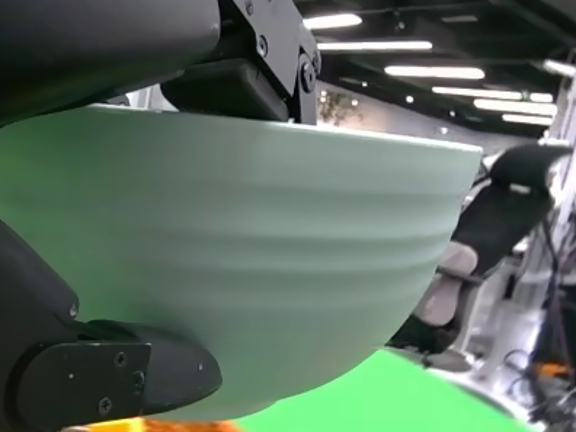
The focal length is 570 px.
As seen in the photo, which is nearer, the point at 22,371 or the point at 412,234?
the point at 22,371

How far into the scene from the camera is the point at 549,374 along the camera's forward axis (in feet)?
9.21

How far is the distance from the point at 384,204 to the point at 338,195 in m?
0.01

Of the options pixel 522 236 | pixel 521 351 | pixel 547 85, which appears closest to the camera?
pixel 522 236

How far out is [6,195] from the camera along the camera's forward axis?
0.322ft

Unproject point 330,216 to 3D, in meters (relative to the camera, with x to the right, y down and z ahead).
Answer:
(0.007, 0.000, 0.103)

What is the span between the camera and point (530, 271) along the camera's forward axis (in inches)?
103.47

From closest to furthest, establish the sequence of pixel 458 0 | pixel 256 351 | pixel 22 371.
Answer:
pixel 22 371 → pixel 256 351 → pixel 458 0

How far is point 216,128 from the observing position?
9.3 centimetres

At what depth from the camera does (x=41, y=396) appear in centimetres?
7.3

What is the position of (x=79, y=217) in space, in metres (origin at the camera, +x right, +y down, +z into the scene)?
(-0.037, 0.000, 0.097)

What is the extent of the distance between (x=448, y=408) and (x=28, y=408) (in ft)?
2.28

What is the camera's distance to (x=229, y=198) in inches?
3.78

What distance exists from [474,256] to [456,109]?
12.929 ft

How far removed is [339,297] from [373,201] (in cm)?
2.1

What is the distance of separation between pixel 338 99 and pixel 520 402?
362.3 centimetres

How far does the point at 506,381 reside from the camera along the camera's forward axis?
2.75 meters

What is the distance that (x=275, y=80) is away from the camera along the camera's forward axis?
0.354 ft

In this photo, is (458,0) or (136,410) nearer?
(136,410)

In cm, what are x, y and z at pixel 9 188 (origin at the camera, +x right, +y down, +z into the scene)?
(-5.0, -0.5, 9.7)

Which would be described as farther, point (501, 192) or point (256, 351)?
point (501, 192)

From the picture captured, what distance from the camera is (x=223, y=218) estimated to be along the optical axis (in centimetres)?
9.7

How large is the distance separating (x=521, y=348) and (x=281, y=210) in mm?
2822
